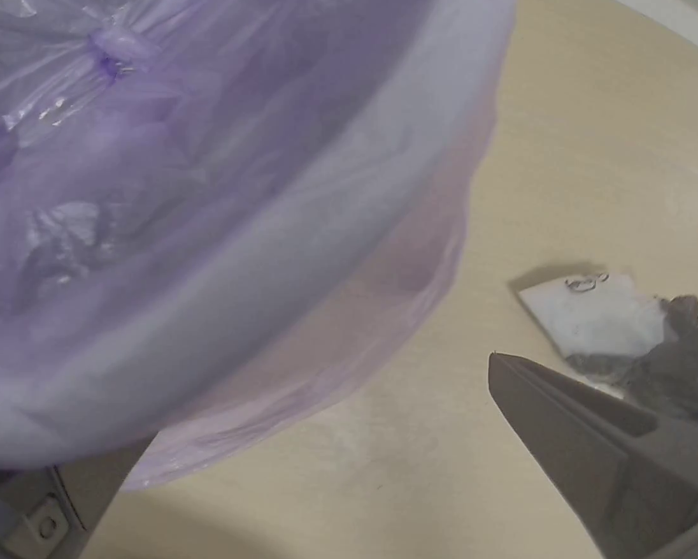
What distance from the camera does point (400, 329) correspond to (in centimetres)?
26.9

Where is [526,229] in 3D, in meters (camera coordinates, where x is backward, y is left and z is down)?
(-0.277, -0.160, -0.038)

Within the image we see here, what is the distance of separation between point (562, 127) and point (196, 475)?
18.60 inches

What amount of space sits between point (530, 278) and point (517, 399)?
8.66 inches

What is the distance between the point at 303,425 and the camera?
26.4cm

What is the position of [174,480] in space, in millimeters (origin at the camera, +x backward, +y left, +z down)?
(-258, 147, 184)

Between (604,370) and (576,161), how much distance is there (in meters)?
0.198

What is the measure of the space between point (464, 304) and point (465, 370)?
0.175 ft

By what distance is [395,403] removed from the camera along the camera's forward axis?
267 millimetres

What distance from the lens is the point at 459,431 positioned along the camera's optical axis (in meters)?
0.267

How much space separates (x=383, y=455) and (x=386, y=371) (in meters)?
0.070

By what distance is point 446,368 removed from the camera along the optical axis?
0.270 meters

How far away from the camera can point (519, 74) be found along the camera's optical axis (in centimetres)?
28.3

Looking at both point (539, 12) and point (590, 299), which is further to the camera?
point (539, 12)

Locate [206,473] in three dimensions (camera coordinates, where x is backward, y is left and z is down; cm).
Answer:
(-25.9, 11.7, 17.1)

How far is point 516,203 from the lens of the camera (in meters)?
0.278

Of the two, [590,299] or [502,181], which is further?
[502,181]

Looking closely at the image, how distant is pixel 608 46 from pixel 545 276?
32.4 centimetres

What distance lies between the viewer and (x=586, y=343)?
0.767 feet

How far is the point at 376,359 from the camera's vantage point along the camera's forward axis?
26.7cm
